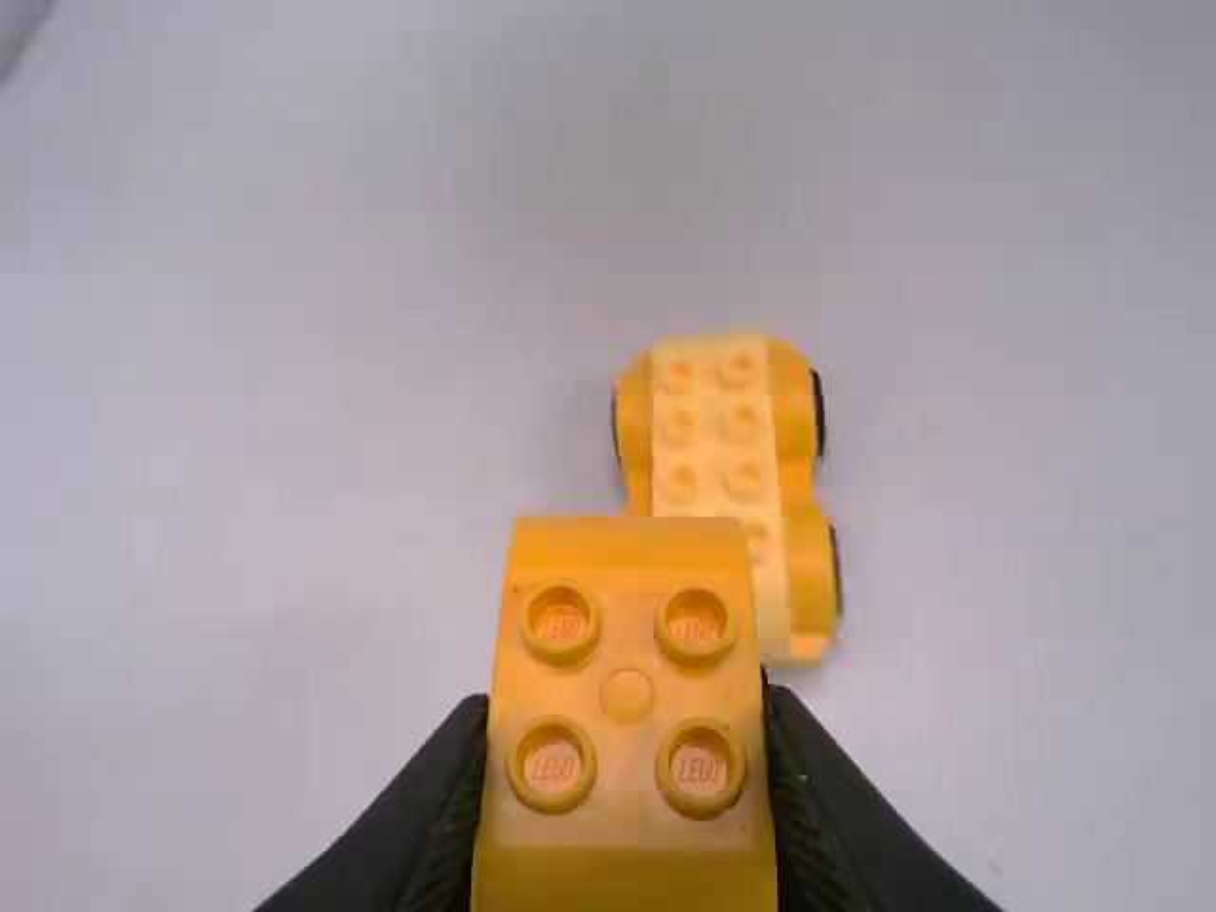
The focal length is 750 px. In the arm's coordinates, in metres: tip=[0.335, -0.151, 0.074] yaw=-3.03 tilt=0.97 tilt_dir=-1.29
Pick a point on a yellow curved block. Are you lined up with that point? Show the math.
Yellow curved block: pixel (627, 778)
Going straight down, the gripper lands at: (627, 732)
Error right in the image ≈ 0.003 m
Error up in the image ≈ -0.006 m
Image right, in the arm's axes = (cos(yaw), sin(yaw)) = (cos(-3.03), sin(-3.03)) = (-0.994, -0.111)
Image up, in the arm's axes = (-sin(yaw), cos(yaw)) = (0.111, -0.994)
Move = error right * image right + error up * image up = 0.003 * (-0.994, -0.111) + (-0.006) * (0.111, -0.994) = (-0.004, 0.006) m
Goal = tip + move = (0.335, -0.151) + (-0.004, 0.006) = (0.331, -0.145) m
Length of the move = sqrt((-0.004)^2 + 0.006^2) = 0.007 m
Lined up (within 0.02 m)? 0.007 < 0.02, so yes
